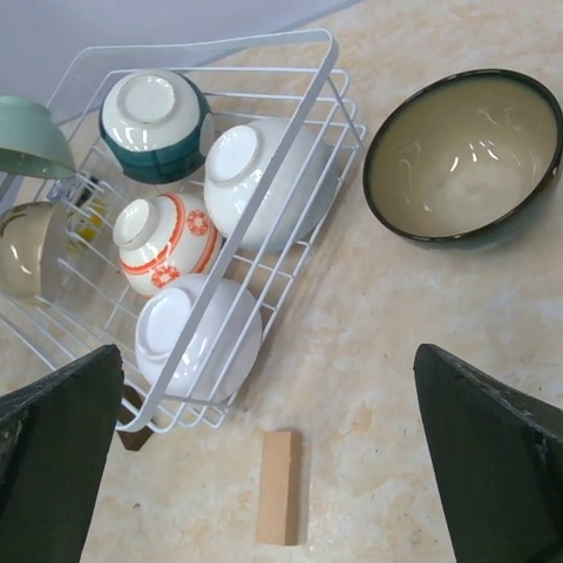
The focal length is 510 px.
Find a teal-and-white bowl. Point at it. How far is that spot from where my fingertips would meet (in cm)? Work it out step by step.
Where the fingertips would meet: at (268, 355), depth ≈ 14.9 cm
Teal-and-white bowl: at (154, 124), depth ≈ 46.5 cm
Ahead = object depth − fingertip depth = 46.5 − 14.9 = 31.6 cm
Right of the fingertips ≈ -11.3 cm
Down from the fingertips ≈ -16.8 cm
Distance = √(ahead² + right² + down²) = √(31.6² + (-11.3)² + (-16.8)²) = 37.5 cm
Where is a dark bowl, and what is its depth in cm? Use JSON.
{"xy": [465, 153], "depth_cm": 36.0}
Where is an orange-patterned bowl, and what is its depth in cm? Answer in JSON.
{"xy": [165, 243], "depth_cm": 43.9}
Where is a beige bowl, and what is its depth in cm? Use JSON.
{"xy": [22, 246], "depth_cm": 49.2}
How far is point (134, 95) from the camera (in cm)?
47.3
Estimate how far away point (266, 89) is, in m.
0.561
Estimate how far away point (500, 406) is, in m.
0.097
